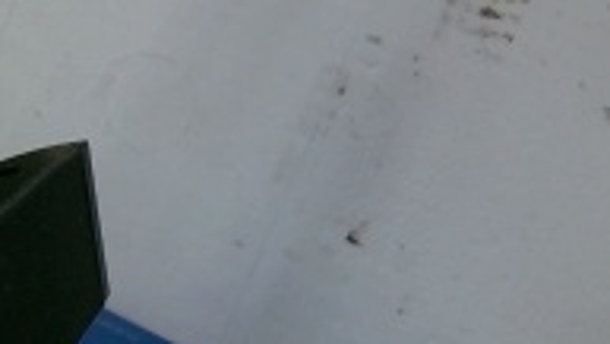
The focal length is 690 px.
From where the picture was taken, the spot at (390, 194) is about 13.6 in away.
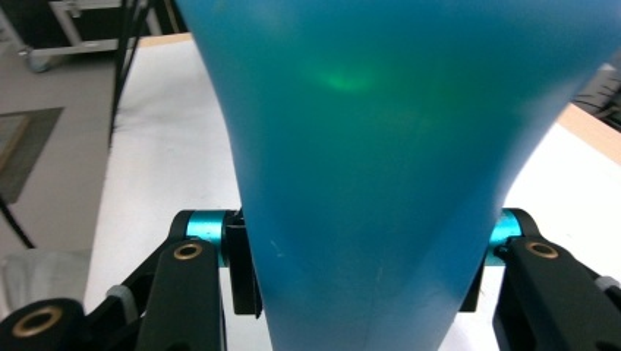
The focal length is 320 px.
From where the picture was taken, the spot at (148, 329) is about 1.9 in away.
